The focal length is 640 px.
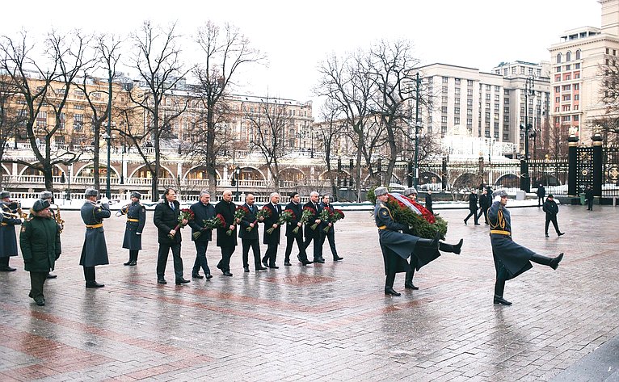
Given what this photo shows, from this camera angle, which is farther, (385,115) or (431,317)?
(385,115)

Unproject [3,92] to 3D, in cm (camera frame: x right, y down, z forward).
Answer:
(-2144, -691, 4512)

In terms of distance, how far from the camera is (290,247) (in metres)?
14.4

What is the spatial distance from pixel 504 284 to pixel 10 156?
6030 cm

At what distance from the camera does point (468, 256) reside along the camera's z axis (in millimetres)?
15727

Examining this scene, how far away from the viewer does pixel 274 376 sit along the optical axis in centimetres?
609

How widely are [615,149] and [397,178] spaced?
26.6 m

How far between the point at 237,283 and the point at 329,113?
4337 centimetres

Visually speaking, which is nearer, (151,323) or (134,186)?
(151,323)

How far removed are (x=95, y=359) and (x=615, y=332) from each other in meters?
6.05

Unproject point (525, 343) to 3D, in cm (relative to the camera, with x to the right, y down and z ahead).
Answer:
(246, 174, 732)

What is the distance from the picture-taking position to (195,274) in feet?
40.3

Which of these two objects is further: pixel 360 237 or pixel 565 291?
pixel 360 237

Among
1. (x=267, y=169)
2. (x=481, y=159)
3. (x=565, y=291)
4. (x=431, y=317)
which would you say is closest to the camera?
(x=431, y=317)

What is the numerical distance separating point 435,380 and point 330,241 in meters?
8.86

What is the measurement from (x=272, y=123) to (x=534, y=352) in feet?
175

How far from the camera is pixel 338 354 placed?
6.85 meters

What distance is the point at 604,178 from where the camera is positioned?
45.0m

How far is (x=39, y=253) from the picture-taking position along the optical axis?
9.64 m

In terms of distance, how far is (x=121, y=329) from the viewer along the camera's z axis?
7949mm

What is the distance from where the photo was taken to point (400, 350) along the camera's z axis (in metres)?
7.05

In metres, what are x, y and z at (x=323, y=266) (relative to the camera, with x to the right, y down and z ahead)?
(0.31, 1.65, 14.12)

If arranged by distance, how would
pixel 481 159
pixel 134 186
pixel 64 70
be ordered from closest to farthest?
1. pixel 64 70
2. pixel 481 159
3. pixel 134 186
